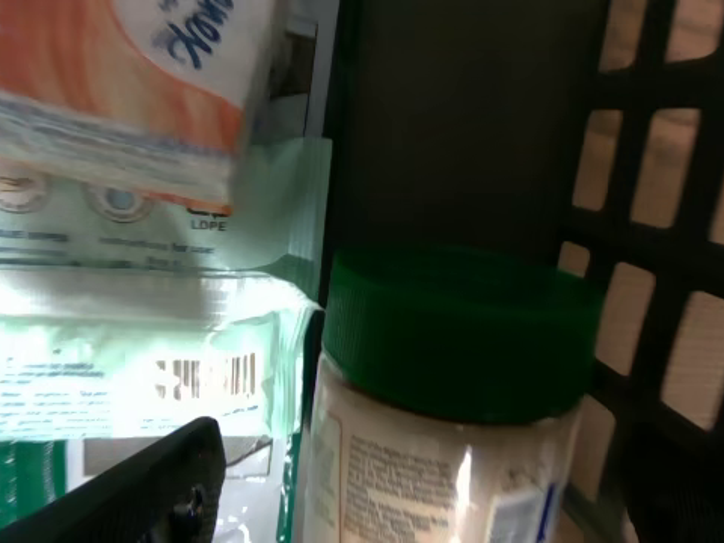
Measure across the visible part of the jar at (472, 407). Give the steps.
Real span ≈ 5.7 cm
Opposite edges: (317, 387), (574, 421)
Apparent span = √((574 - 317)² + (421 - 387)²) = 259 px
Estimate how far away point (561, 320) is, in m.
0.099
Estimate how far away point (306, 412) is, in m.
0.150
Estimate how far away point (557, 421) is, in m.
0.104
